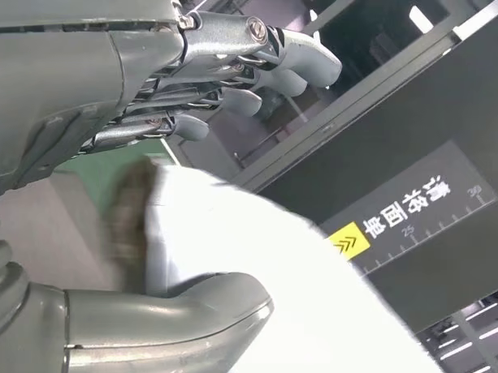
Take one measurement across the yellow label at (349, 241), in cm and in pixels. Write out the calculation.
Real size: about 2.3 cm
Endpoints: (341, 228), (358, 254)
Size in the image = sqrt((358 - 341)^2 + (254 - 228)^2) = 31 px
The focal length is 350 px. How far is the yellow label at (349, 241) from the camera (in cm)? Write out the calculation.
Depth = focal length * real size / size in the image = 350 * 2.3 / 31 = 26.0 cm
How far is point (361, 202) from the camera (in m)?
0.26
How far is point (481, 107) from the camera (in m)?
0.24
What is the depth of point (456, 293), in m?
0.24
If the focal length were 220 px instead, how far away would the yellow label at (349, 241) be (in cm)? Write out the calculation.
Depth = focal length * real size / size in the image = 220 * 2.3 / 31 = 16.3 cm
